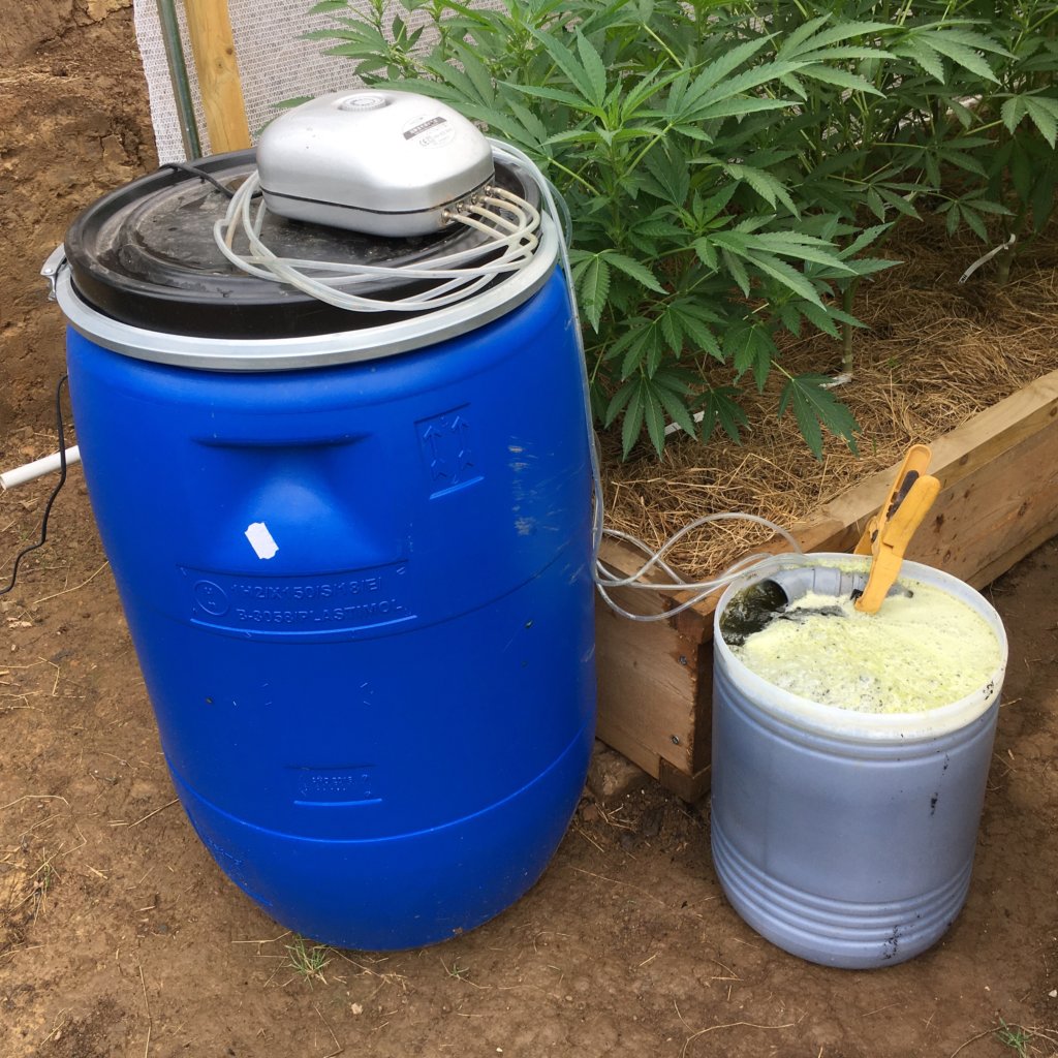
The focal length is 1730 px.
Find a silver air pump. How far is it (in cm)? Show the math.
Position in the image: (373, 163)
Edges: (257, 161), (494, 167)
Apparent span = √((494 − 257)² + (167 − 161)²) = 237 px
True span ≈ 20.3 cm
Distance = focal length × true span ÷ apparent span = 1730 × 20.3 ÷ 237 = 148.2 cm
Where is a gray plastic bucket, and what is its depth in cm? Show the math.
Position in the image: (845, 799)
Edges: (839, 555), (851, 967)
Apparent span = √((851 − 839)² + (967 − 555)²) = 412 px
True span ≈ 41.2 cm
Distance = focal length × true span ÷ apparent span = 1730 × 41.2 ÷ 412 = 173.0 cm
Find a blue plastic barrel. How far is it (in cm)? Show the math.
Position in the image: (354, 602)
Edges: (180, 179), (444, 935)
Apparent span = √((444 − 180)² + (935 − 179)²) = 801 px
True span ≈ 72.4 cm
Distance = focal length × true span ÷ apparent span = 1730 × 72.4 ÷ 801 = 156.4 cm
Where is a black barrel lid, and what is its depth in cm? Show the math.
Position in the image: (203, 287)
Edges: (66, 252), (485, 258)
Apparent span = √((485 − 66)² + (258 − 252)²) = 419 px
True span ≈ 36.5 cm
Distance = focal length × true span ÷ apparent span = 1730 × 36.5 ÷ 419 = 150.7 cm
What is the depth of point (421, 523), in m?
1.502
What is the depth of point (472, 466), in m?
1.516
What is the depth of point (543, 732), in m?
1.746
